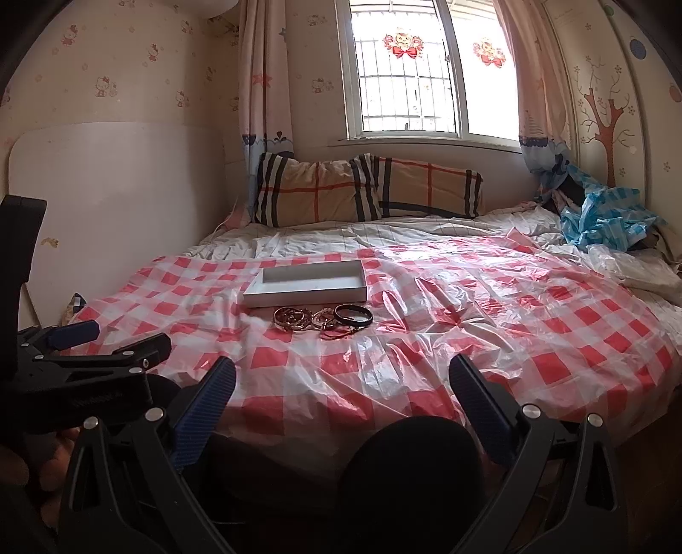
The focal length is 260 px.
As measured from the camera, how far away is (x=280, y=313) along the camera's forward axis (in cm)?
56.0

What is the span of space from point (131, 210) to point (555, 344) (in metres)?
1.292

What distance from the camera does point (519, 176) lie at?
120.6cm

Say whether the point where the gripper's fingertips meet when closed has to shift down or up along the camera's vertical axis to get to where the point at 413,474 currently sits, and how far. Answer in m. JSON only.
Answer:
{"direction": "down", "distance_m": 0.139}

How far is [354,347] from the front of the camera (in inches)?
16.92

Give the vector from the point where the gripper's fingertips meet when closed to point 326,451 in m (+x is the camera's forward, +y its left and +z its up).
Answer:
(0.147, 0.021, -0.168)

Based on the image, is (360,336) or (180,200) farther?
(180,200)

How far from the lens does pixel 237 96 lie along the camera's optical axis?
3.942 ft

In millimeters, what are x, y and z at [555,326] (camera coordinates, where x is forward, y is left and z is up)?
(376, -407, -77)

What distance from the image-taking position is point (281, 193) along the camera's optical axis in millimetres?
1222

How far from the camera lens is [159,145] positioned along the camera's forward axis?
82.4 cm

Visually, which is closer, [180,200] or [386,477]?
[386,477]

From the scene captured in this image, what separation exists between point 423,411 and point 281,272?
1.860 ft

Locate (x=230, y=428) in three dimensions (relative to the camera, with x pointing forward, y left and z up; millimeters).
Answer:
(300, 155, -198)

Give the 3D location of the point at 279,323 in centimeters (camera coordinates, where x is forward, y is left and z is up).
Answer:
(52.5, 12.9, -7.8)

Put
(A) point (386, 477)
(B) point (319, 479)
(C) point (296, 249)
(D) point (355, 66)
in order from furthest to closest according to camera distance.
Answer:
1. (D) point (355, 66)
2. (C) point (296, 249)
3. (B) point (319, 479)
4. (A) point (386, 477)

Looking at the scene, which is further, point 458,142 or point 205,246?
point 458,142

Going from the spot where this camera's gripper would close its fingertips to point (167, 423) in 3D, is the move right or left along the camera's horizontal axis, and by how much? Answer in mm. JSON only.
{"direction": "left", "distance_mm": 57}

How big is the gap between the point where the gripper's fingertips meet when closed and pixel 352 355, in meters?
0.289

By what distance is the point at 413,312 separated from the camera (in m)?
0.513

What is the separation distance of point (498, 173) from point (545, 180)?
1.086 ft

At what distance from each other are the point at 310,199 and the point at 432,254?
0.677 meters

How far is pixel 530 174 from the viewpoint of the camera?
1.192 m

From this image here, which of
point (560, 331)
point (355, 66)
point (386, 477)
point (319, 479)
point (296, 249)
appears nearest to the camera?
point (386, 477)

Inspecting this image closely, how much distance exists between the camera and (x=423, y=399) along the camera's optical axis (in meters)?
0.304

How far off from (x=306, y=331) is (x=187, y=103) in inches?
53.65

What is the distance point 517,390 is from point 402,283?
0.392m
